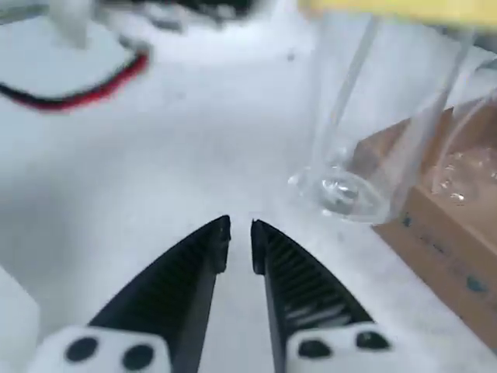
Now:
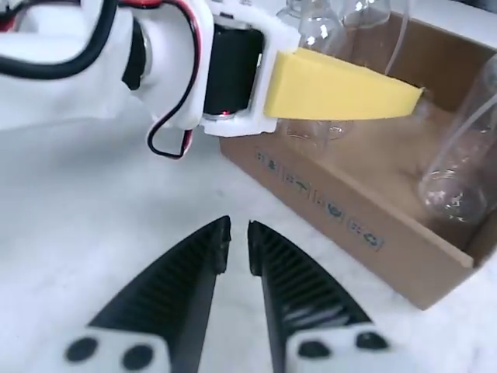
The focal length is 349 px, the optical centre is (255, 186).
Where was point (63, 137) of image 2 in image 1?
[206, 163]
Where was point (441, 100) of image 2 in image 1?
out of view
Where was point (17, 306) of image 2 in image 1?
hidden
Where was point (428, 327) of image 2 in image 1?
out of view
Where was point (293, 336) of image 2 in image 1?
on the gripper
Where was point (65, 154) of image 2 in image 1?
[207, 179]
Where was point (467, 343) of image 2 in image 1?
out of view
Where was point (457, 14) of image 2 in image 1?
out of view
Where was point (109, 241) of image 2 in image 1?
[238, 266]
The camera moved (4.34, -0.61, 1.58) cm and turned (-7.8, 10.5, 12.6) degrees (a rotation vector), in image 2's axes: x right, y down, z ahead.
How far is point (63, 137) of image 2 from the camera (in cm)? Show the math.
Match in image 1: (206, 163)
Lens distortion: small
With the camera's turn undone = (206, 163) rotated by (7.8, -10.5, -12.6) degrees = (128, 132)
Parallax in x = 128 - 63 = 65 px
Pixels from centre = 128 - 255 = -127 px
Depth = (focal length * move right - pixels from centre * move ahead) / parallax = (349 * 4.34 - (-127) * 1.58) / 65 = (1514.66 - (-200.66)) / 65 = 1715.32 / 65 = 26.4 cm
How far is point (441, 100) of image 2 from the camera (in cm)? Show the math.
Match in image 1: out of view, so can't triangulate
Depth ≈ 25.5 cm
